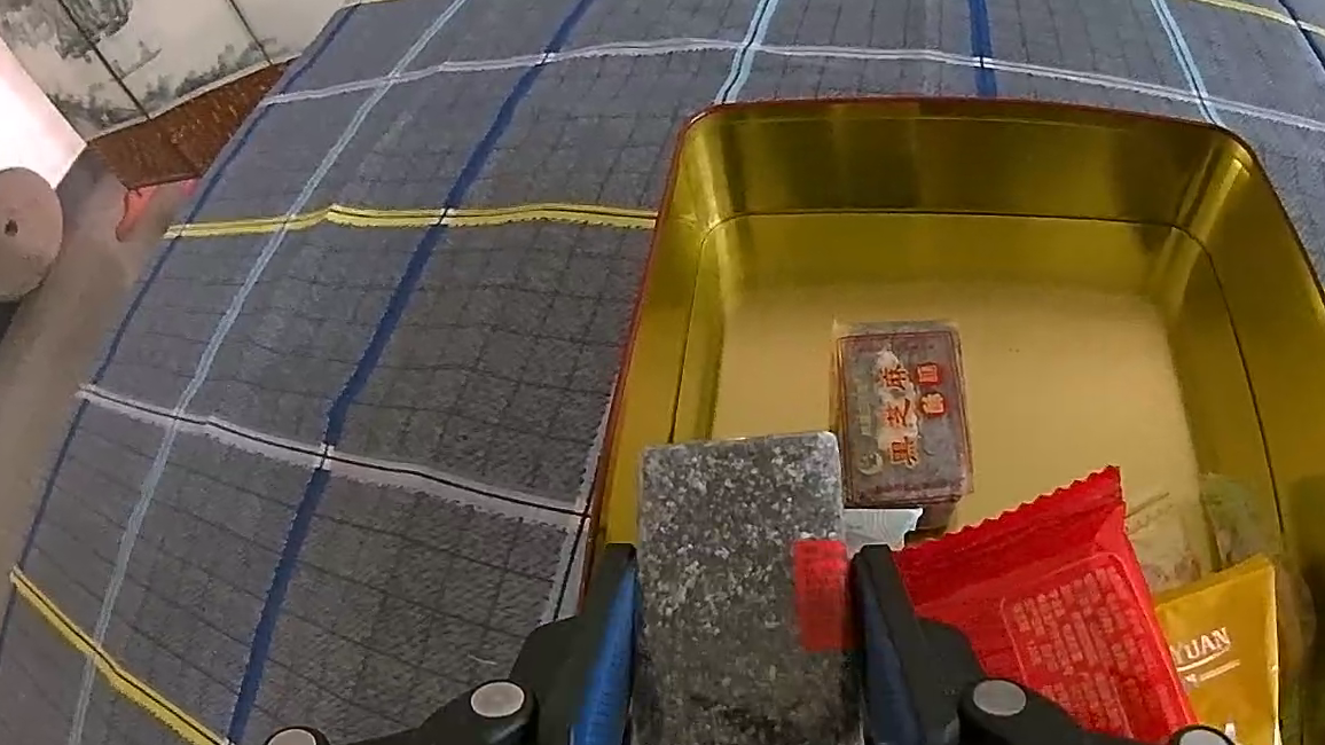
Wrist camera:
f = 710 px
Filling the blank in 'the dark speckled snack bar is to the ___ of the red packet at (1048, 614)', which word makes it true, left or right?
left

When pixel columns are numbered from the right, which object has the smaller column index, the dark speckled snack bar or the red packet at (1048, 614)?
the red packet

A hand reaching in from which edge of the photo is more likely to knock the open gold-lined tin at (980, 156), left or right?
right

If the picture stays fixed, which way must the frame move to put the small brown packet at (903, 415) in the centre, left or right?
right

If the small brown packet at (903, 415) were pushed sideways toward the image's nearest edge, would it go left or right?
right

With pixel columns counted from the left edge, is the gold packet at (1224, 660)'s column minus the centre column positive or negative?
positive

